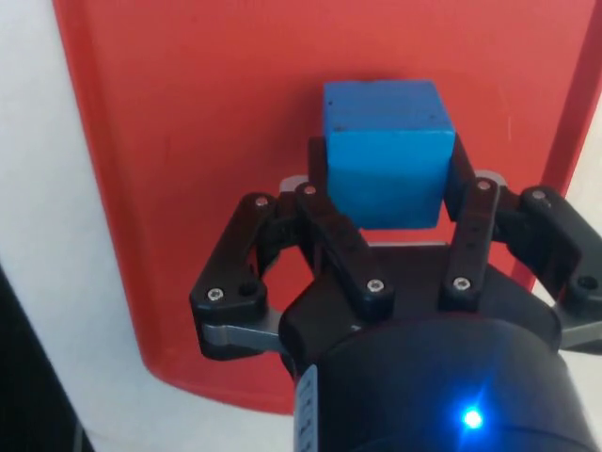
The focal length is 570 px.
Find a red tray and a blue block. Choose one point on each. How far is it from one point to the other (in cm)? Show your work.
Red tray: pixel (199, 93), depth ~ 29.8 cm
Blue block: pixel (389, 134), depth ~ 19.2 cm
Gap across the image ~ 9.2 cm
Depth gap = 29.8 - 19.2 = 10.6 cm
Distance = sqrt(gap across the image**2 + depth gap**2) = sqrt(9.2**2 + 10.6**2) = 14.0 cm
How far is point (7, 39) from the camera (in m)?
0.285
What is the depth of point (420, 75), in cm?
29.0
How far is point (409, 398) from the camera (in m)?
0.105
